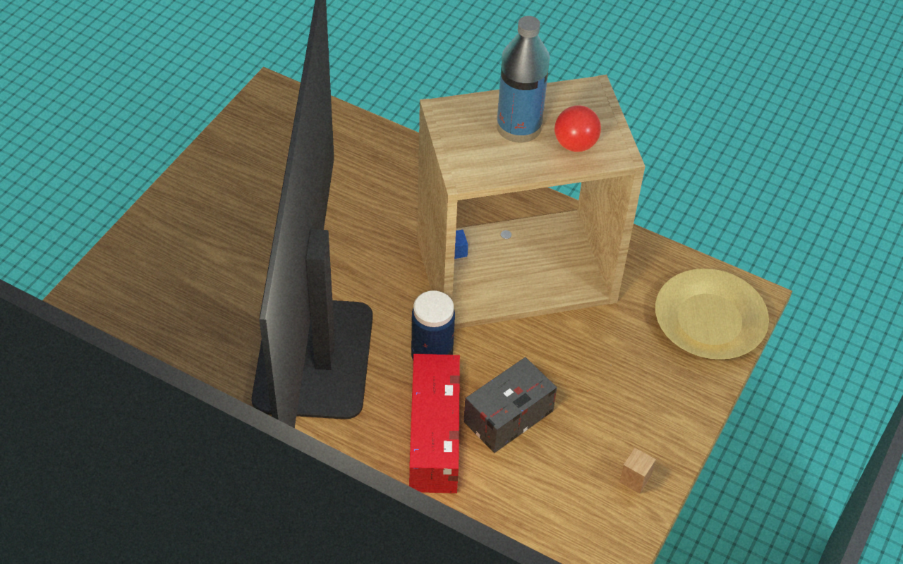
Please tell me the depth of the spot at pixel (x=675, y=329) as seen from the camera.
a) 3.92 m
b) 1.26 m
c) 2.23 m
d) 0.72 m
c
Q: distance between the bottle at (x=523, y=84) and the spot at pixel (x=417, y=363)?
a) 0.88 m
b) 0.45 m
b
Tell me the distance from the viewpoint to the ball at (x=578, y=128).
a) 1.04 m
b) 1.98 m
c) 0.54 m
b
What distance separates the monitor at (x=309, y=273) from the spot at pixel (x=482, y=397)?
a) 0.32 m
b) 0.67 m
c) 0.15 m
d) 1.41 m
a
Estimate the camera's range to the spot at pixel (x=501, y=15).
a) 3.69 m
b) 6.54 m
a
If you measured straight from the ball at (x=578, y=128) to the box at (x=509, y=405) with a ruler, what would you get?
a) 0.19 m
b) 0.09 m
c) 0.04 m
d) 0.42 m
d
